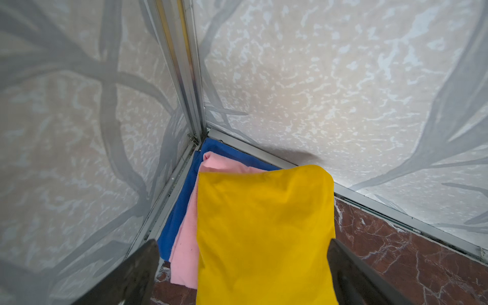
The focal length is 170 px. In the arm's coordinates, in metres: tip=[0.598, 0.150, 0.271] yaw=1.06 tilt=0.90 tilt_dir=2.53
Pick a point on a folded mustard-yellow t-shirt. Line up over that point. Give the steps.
Folded mustard-yellow t-shirt: pixel (263, 232)
Spot straight below the gripper: (226, 241)
Offset right in the image: about 0.059 m
Offset up in the image: about 0.013 m
Image right, in the arm's axes = (cos(yaw), sin(yaw)) = (cos(1.06), sin(1.06)) = (0.489, 0.872)
Image up, in the arm's axes = (-sin(yaw), cos(yaw)) = (-0.872, 0.489)
Move = offset right * image right + offset up * image up = 0.059 * (0.489, 0.872) + 0.013 * (-0.872, 0.489) = (0.018, 0.058) m
Target = tip + move = (0.598, 0.150) + (0.018, 0.058) = (0.616, 0.208) m
Distance to move = sqrt(0.018^2 + 0.058^2) = 0.061 m
Lined up before the move (within 0.02 m)? 0.061 >= 0.02, so no
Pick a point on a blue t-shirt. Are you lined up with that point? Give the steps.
Blue t-shirt: pixel (179, 211)
Spot straight below the gripper: (226, 241)
Offset right in the image: about -0.078 m
Offset up in the image: about 0.042 m
Image right, in the arm's axes = (cos(yaw), sin(yaw)) = (cos(1.06), sin(1.06)) = (0.489, 0.872)
Image up, in the arm's axes = (-sin(yaw), cos(yaw)) = (-0.872, 0.489)
Move = offset right * image right + offset up * image up = -0.078 * (0.489, 0.872) + 0.042 * (-0.872, 0.489) = (-0.075, -0.047) m
Target = tip + move = (0.598, 0.150) + (-0.075, -0.047) = (0.523, 0.103) m
Distance to move = sqrt((-0.075)^2 + (-0.047)^2) = 0.089 m
Lined up (within 0.02 m)? 0.089 >= 0.02, so no
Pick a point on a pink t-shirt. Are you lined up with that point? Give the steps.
Pink t-shirt: pixel (185, 251)
Spot straight below the gripper: (226, 241)
Offset right in the image: about -0.062 m
Offset up in the image: about -0.013 m
Image right, in the arm's axes = (cos(yaw), sin(yaw)) = (cos(1.06), sin(1.06)) = (0.489, 0.872)
Image up, in the arm's axes = (-sin(yaw), cos(yaw)) = (-0.872, 0.489)
Move = offset right * image right + offset up * image up = -0.062 * (0.489, 0.872) + (-0.013) * (-0.872, 0.489) = (-0.019, -0.060) m
Target = tip + move = (0.598, 0.150) + (-0.019, -0.060) = (0.579, 0.090) m
Distance to move = sqrt((-0.019)^2 + (-0.060)^2) = 0.063 m
Lined up (within 0.02 m)? 0.063 >= 0.02, so no
